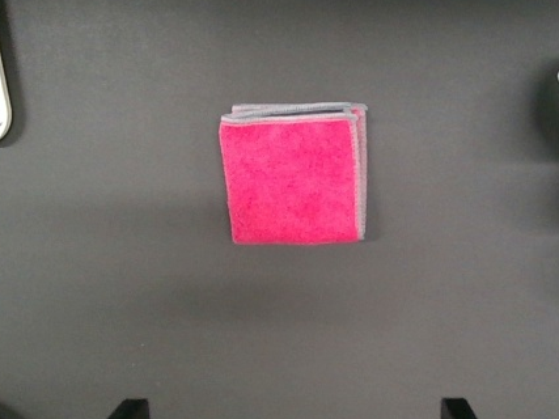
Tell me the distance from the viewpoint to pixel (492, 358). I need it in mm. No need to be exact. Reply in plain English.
462 millimetres from the camera.

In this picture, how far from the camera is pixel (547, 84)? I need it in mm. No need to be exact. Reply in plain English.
The depth is 408 millimetres.

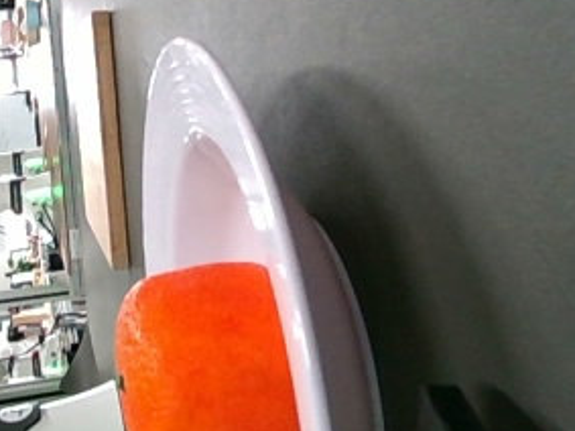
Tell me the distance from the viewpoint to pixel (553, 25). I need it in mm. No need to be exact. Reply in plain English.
128 millimetres from the camera.

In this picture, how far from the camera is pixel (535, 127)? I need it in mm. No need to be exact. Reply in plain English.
The depth is 136 millimetres.

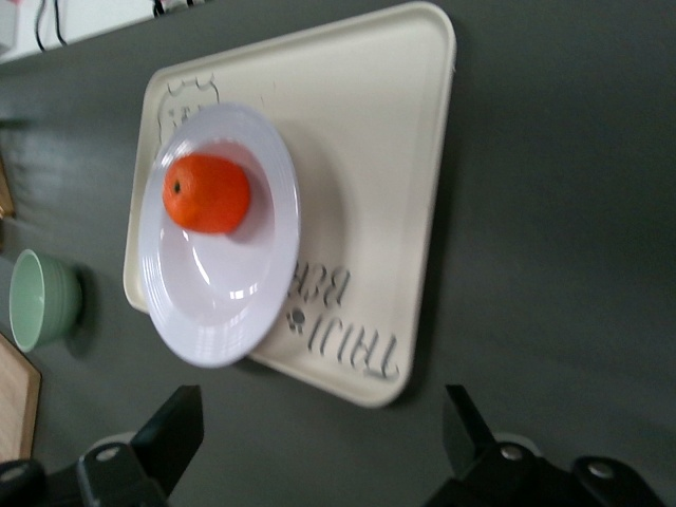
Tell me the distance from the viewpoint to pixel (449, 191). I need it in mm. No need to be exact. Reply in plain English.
260 millimetres from the camera.

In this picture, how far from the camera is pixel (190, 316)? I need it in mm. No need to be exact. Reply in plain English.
The depth is 384 millimetres.

